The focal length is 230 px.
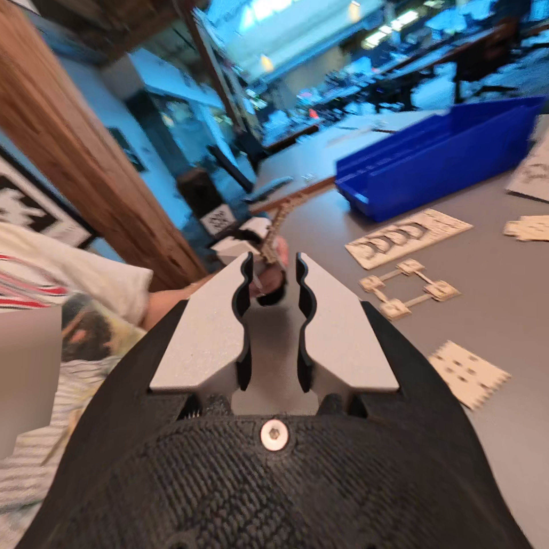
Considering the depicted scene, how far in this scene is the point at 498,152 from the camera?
394 mm

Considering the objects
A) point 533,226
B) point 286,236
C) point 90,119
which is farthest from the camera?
point 90,119

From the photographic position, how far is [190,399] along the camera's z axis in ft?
0.202

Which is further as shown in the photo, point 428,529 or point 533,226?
point 533,226

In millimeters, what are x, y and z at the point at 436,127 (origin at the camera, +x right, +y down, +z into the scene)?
(379, -345, 539)

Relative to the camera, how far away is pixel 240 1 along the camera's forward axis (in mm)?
4297

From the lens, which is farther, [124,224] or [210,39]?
[210,39]

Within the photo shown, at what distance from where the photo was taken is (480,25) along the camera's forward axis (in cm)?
318.1

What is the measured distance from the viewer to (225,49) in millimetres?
4938

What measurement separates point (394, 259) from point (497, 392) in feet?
0.685

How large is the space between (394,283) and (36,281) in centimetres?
44.7

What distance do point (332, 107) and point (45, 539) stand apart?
19.553 ft

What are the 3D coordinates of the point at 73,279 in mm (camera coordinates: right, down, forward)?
(-271, 7, 310)

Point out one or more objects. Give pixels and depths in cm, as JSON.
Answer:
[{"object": "counter", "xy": [490, 312], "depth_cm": 23.9}, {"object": "punched-out sheet", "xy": [408, 237], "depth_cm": 38.5}, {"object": "blue bin", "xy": [439, 160], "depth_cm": 39.1}]

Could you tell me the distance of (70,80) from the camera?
0.679 meters

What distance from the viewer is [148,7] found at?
141.84 inches

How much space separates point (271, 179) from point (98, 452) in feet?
3.837

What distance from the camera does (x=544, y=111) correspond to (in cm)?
198.4
